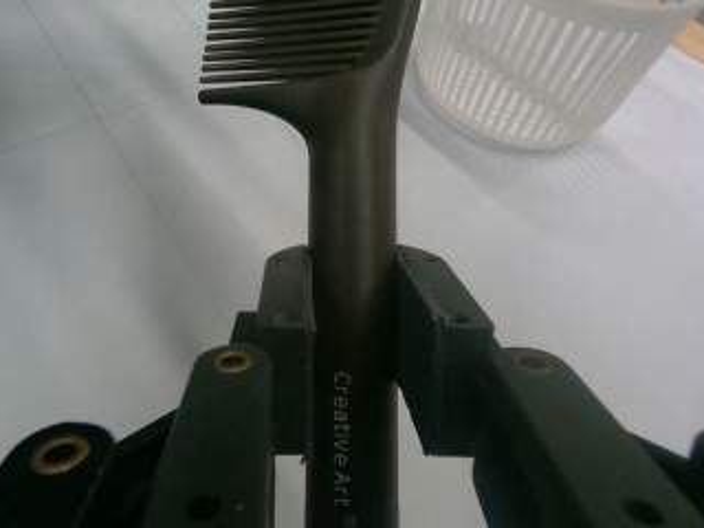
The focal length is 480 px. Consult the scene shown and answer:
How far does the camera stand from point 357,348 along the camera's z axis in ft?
0.29

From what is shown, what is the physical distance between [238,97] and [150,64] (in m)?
0.27

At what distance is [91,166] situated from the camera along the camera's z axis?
0.828 ft

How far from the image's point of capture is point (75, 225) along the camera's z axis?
230 mm

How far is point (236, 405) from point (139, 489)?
0.060 ft

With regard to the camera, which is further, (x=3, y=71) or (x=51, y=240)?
(x=3, y=71)

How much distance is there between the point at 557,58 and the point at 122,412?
0.850 feet

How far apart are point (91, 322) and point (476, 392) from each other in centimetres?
18.7

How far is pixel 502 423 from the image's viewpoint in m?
0.07

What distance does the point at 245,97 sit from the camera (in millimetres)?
88

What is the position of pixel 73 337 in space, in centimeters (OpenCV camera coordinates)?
(-12.2, 3.2, 19.9)

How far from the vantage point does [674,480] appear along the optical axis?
2.55 inches

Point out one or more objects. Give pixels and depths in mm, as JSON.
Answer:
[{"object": "comb handle", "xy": [353, 309], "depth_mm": 87}]

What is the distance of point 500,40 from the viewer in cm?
25.1

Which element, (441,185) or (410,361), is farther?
(441,185)

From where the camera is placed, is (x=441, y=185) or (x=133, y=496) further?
(x=441, y=185)

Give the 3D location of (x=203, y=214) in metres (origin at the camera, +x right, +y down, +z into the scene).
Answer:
(-0.078, -0.026, 0.245)

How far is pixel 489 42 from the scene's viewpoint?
0.26 metres
